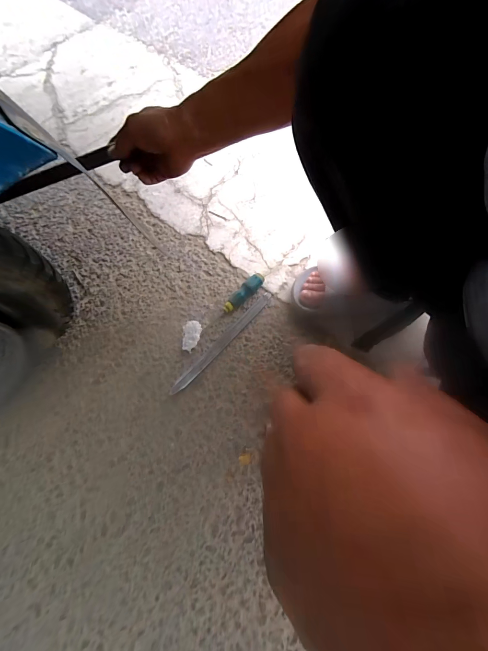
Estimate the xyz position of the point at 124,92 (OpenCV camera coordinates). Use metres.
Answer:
(-0.330, -0.643, 0.779)

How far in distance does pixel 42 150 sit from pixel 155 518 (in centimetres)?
49.1

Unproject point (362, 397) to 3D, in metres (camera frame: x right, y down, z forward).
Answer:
(0.037, 0.023, 0.089)

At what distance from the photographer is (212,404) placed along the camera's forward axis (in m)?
0.505

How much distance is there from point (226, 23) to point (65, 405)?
122.0 cm

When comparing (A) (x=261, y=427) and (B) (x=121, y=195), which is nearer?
(A) (x=261, y=427)

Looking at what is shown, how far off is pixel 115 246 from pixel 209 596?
64.8 cm

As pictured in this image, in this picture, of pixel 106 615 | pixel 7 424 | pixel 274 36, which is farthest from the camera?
pixel 7 424

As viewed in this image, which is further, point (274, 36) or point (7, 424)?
point (7, 424)

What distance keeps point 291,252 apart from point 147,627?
2.197 feet

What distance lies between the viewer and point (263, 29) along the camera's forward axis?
0.914 meters

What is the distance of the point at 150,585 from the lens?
413 millimetres

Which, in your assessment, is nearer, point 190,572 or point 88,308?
point 190,572

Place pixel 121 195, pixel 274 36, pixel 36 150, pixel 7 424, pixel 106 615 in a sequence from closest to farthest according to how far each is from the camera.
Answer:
pixel 36 150, pixel 274 36, pixel 106 615, pixel 7 424, pixel 121 195

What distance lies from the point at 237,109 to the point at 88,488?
586 millimetres

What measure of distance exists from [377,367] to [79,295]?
596 millimetres

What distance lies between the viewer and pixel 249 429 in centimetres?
49.4

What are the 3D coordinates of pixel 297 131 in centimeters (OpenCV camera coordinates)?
(5.2, -18.7, 27.3)

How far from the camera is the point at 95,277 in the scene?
589 mm

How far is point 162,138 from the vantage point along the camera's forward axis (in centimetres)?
37.3

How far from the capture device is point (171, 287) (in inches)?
23.02

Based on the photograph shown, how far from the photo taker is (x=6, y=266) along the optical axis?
1.051 feet

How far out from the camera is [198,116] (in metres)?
0.352
